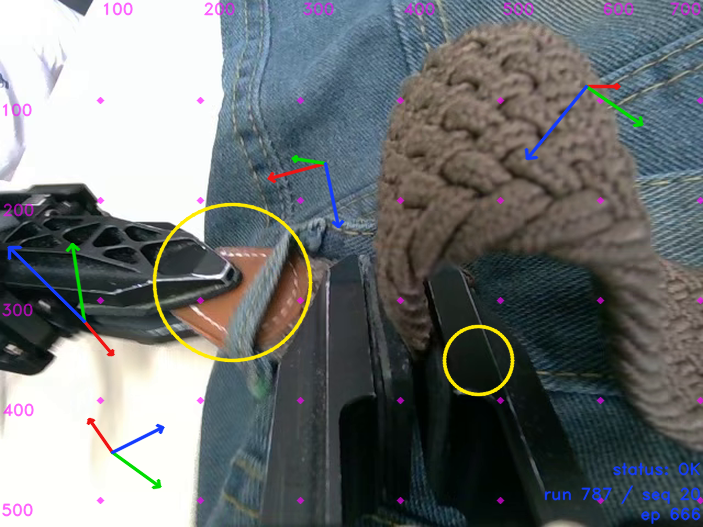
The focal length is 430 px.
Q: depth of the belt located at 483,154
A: 6 cm
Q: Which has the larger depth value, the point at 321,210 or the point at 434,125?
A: the point at 321,210
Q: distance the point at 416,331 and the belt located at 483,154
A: 3 cm
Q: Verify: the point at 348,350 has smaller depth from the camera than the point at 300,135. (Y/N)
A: Y
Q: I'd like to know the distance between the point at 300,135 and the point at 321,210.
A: 3 cm
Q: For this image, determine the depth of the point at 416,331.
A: 6 cm
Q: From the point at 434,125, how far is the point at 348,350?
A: 3 cm
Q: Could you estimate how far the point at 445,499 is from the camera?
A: 7 cm
